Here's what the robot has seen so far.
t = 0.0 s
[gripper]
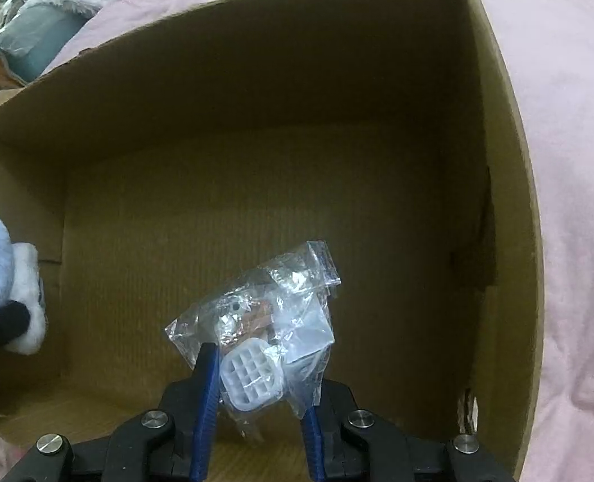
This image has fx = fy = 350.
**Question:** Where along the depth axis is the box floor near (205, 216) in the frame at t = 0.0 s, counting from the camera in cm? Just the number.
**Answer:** 20.0

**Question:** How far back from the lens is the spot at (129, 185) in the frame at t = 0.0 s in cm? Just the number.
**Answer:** 21.8

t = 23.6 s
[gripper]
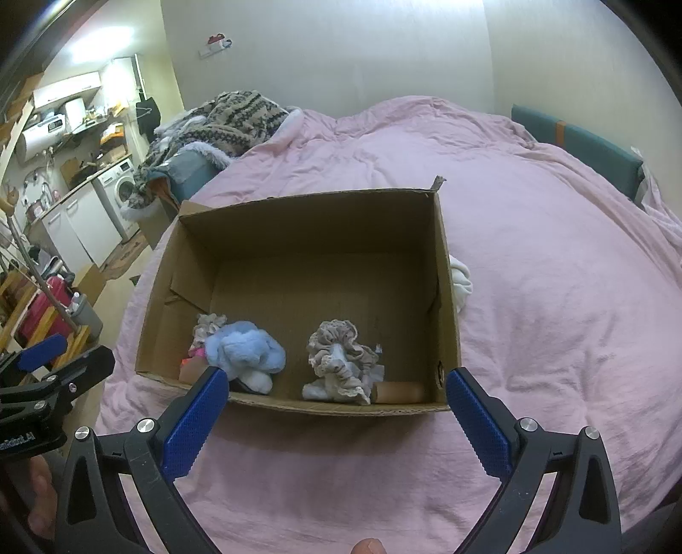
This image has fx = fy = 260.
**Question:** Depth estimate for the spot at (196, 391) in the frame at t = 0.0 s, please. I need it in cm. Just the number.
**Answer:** 8.6

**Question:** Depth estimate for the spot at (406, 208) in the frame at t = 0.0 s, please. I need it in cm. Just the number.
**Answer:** 17.5

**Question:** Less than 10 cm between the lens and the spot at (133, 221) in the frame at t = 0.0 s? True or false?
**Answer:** false

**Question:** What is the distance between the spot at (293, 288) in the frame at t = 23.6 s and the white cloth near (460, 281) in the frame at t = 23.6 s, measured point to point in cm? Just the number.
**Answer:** 19.9

